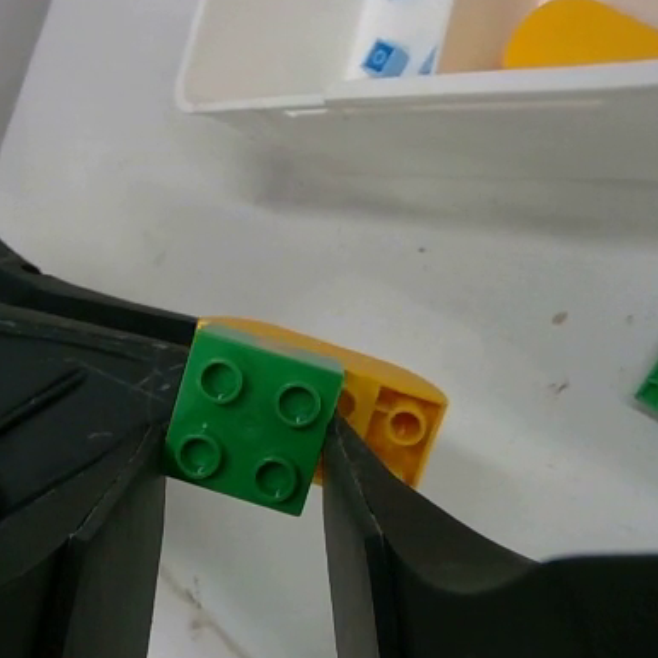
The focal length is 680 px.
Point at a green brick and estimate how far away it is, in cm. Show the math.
Position in the image: (256, 401)
Endpoints: (228, 493), (273, 345)
Size in the image = √((273 - 228)² + (493 - 345)²) = 155 px
Real size ≈ 3.2 cm
Distance from the camera = focal length × real size / size in the image = 680 × 3.2 / 155 = 14.0 cm
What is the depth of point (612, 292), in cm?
24.7
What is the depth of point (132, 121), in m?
0.477
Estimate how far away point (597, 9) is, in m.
0.229
